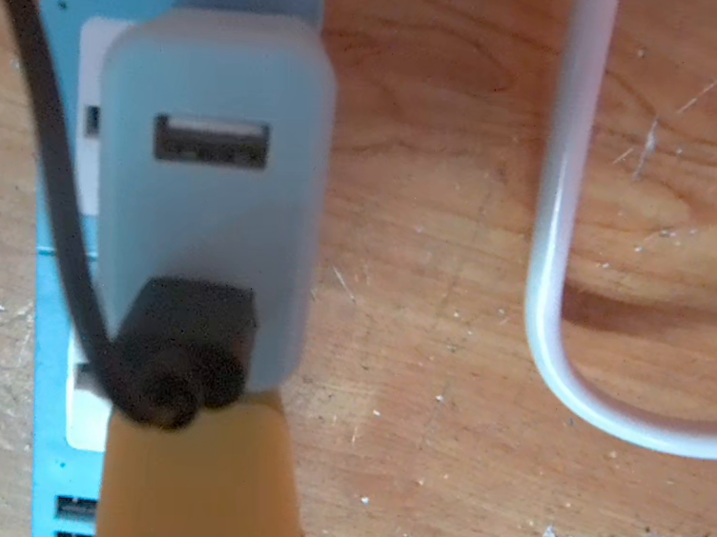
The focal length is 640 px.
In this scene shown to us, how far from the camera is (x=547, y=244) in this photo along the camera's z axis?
0.505 ft

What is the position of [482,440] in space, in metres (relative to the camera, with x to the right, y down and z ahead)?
(0.030, 0.041, 0.184)

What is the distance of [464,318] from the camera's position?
0.17m

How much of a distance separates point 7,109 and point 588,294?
0.472ft

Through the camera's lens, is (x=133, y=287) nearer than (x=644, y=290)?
Yes

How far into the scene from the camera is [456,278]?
0.17 metres

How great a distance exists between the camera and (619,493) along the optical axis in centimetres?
19.7

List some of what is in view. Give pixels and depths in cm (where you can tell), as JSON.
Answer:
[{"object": "yellow USB adapter", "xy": [199, 506], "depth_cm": 7.7}, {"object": "grey-blue adapter", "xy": [214, 197]}]

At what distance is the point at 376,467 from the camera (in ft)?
0.60

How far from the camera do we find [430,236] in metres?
0.16

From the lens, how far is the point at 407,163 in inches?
6.01

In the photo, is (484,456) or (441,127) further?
(484,456)

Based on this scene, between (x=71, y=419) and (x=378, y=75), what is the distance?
0.10 m

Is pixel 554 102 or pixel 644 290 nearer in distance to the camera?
pixel 554 102

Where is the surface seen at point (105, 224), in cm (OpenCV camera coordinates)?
(-3.6, -0.6, 8.5)

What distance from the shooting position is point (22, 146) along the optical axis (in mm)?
134

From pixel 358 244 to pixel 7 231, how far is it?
0.279 feet
